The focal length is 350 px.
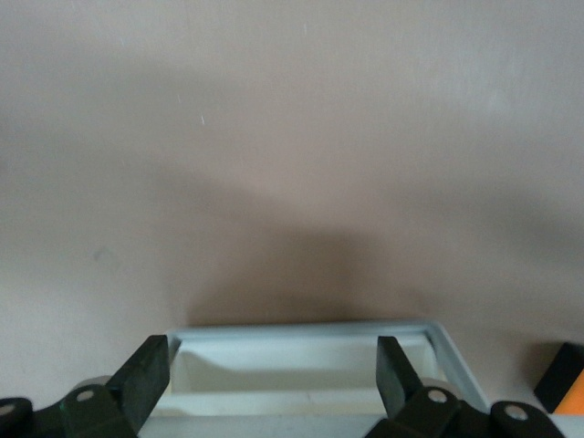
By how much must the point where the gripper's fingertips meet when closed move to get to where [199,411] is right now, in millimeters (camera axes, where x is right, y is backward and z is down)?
(-70, -130, 95)

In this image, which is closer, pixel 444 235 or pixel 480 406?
pixel 480 406

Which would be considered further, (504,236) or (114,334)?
(114,334)

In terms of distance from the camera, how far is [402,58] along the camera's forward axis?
274mm

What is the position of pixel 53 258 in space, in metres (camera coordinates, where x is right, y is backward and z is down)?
(-0.247, -0.358, 0.037)

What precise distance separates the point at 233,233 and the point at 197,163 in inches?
2.84

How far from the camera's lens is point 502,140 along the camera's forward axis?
11.56 inches

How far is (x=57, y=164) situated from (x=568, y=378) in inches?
21.17

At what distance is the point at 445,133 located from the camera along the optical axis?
0.294 meters

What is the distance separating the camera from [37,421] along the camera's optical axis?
3.92 inches

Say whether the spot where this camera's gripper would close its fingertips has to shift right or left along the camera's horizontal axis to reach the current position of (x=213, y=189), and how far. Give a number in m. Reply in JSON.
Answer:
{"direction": "left", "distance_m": 0.063}

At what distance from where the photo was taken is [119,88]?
0.293m

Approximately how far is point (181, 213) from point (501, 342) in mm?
353

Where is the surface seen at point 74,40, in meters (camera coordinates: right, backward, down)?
(-0.177, -0.281, -0.146)

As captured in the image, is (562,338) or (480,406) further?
(562,338)

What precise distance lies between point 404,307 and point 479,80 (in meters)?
0.218

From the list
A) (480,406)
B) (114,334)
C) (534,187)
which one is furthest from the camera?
(114,334)

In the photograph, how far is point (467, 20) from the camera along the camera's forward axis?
263 millimetres

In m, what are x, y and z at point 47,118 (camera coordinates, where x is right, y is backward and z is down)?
(-0.215, -0.305, -0.091)

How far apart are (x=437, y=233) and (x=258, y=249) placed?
6.64 inches

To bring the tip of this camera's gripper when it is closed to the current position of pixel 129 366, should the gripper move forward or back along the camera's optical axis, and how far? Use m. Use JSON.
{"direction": "back", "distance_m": 0.043}

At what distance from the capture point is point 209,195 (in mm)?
324

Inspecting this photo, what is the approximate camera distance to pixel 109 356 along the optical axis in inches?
15.84

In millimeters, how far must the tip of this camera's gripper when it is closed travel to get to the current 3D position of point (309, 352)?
203

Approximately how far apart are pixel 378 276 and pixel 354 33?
0.706 feet

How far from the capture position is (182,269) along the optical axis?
1.166 feet

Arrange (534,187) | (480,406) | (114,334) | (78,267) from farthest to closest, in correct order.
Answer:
(114,334) → (78,267) → (534,187) → (480,406)
